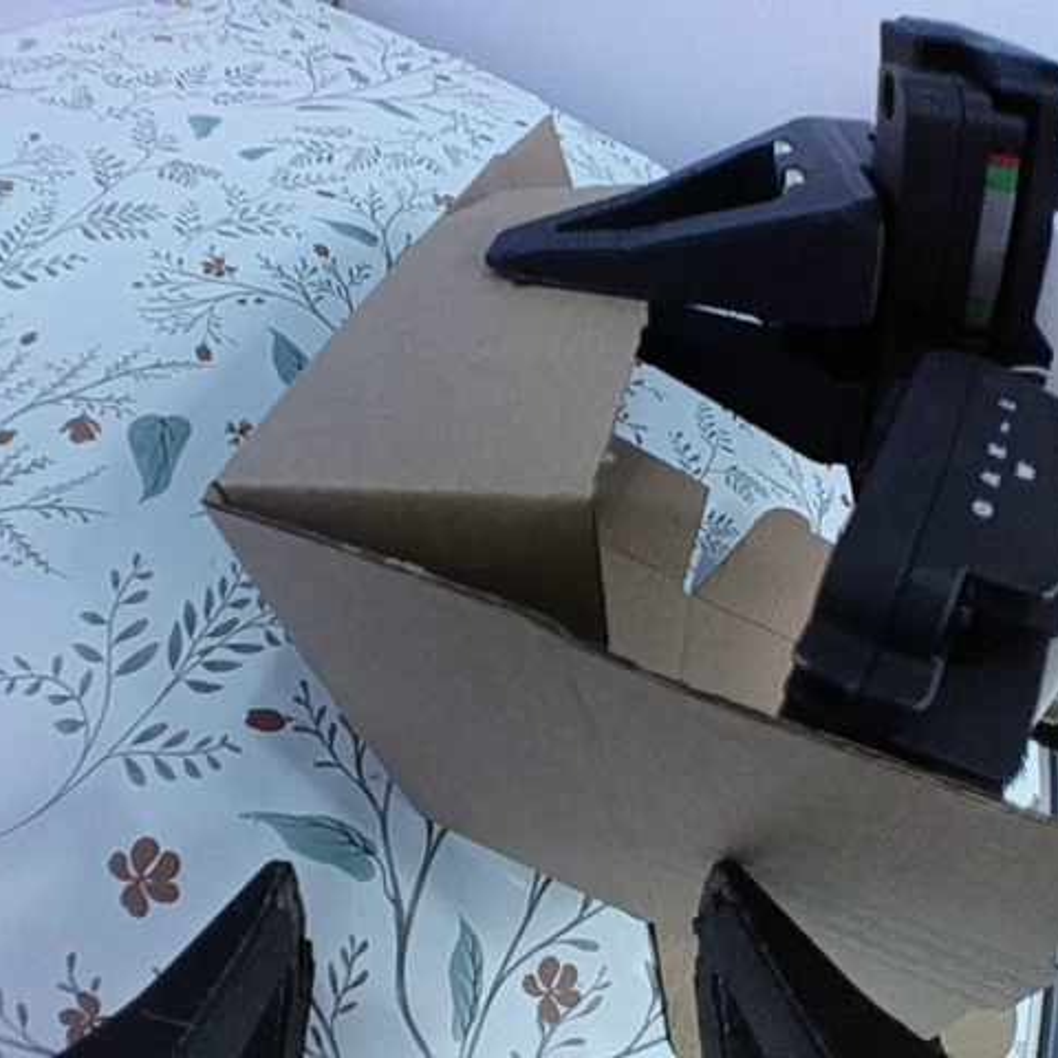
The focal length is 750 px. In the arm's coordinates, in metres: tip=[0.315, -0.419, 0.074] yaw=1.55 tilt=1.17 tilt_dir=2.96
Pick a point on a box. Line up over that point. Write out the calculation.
Box: pixel (466, 552)
Going straight down, the gripper lands at: (384, 959)
Error right in the picture ≈ -0.014 m, ignoring height (the point only appears right of the landing spot because of the viewpoint)
Error up in the picture ≈ 0.042 m
Picture right, in the arm's axes = (cos(yaw), sin(yaw)) = (cos(1.55), sin(1.55)) = (0.021, 1.000)
Picture up, in the arm's axes = (-sin(yaw), cos(yaw)) = (-1.000, 0.021)
Move = error right * picture right + error up * picture up = -0.014 * (0.021, 1.000) + 0.042 * (-1.000, 0.021) = (-0.042, -0.013) m
Goal = tip + move = (0.315, -0.419) + (-0.042, -0.013) = (0.273, -0.432) m
Length of the move = sqrt((-0.042)^2 + (-0.013)^2) = 0.044 m
Lined up to begin with (within 0.02 m)? 0.044 >= 0.02, so no
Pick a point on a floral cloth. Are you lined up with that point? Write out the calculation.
Floral cloth: pixel (89, 232)
Going straight down, the gripper lands at: (384, 959)
Error right in the picture ≈ -0.149 m
Error up in the picture ≈ 0.228 m
Picture right, in the arm's axes = (cos(yaw), sin(yaw)) = (cos(1.55), sin(1.55)) = (0.021, 1.000)
Picture up, in the arm's axes = (-sin(yaw), cos(yaw)) = (-1.000, 0.021)
Move = error right * picture right + error up * picture up = -0.149 * (0.021, 1.000) + 0.228 * (-1.000, 0.021) = (-0.231, -0.144) m
Goal = tip + move = (0.315, -0.419) + (-0.231, -0.144) = (0.084, -0.563) m
Length of the move = sqrt((-0.231)^2 + (-0.144)^2) = 0.272 m
Lined up (within 0.02 m)? 0.272 >= 0.02, so no
